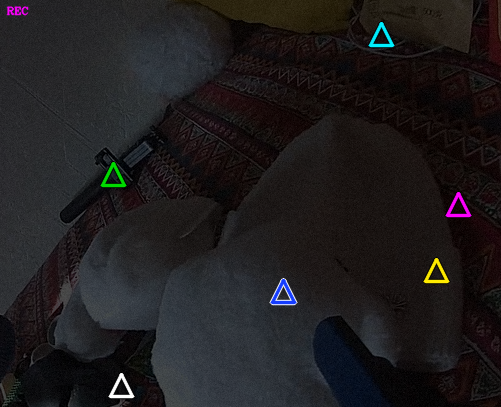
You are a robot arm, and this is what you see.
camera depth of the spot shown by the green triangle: 55.0 cm
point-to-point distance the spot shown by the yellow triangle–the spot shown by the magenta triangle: 6.6 cm
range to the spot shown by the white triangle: 32.9 cm
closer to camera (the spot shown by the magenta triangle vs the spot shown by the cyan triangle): The spot shown by the magenta triangle
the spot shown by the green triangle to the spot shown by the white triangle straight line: 34.1 cm
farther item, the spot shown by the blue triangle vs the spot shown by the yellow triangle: The spot shown by the yellow triangle
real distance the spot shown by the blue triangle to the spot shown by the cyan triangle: 37.7 cm
